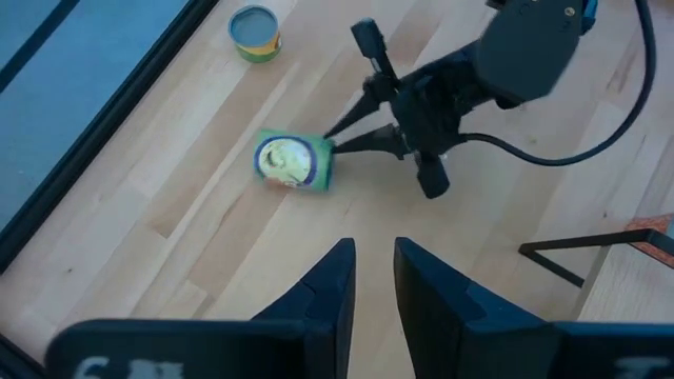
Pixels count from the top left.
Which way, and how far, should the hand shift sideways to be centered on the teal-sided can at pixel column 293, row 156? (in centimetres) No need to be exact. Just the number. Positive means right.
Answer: -6
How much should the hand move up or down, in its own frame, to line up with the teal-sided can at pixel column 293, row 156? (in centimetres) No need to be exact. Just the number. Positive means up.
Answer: -4
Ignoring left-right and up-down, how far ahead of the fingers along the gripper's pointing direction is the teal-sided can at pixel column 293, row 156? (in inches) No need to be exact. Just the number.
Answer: 11
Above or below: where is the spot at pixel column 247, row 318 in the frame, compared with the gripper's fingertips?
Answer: below
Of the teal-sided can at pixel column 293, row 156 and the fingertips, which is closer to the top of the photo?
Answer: the teal-sided can at pixel column 293, row 156
